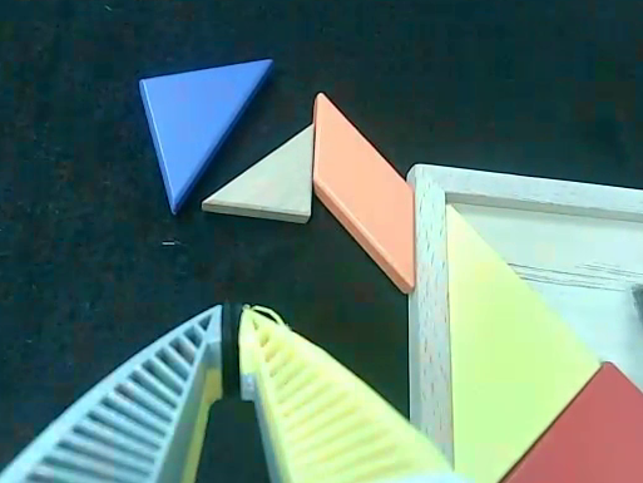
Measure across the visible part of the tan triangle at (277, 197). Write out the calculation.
Actual size ~ 2.3 cm
Edge pixels: (255, 165), (295, 222)
Size in pixels = sqrt((295 - 255)**2 + (222 - 165)**2) = 70 px
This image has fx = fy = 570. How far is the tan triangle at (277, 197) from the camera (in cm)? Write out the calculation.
Depth = focal length * actual size / size in pixels = 570 * 2.3 / 70 = 18.7 cm
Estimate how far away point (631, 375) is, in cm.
18.4
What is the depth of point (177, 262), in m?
0.179
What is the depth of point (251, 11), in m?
0.215
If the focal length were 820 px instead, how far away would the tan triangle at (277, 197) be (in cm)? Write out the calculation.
Depth = focal length * actual size / size in pixels = 820 * 2.3 / 70 = 26.9 cm
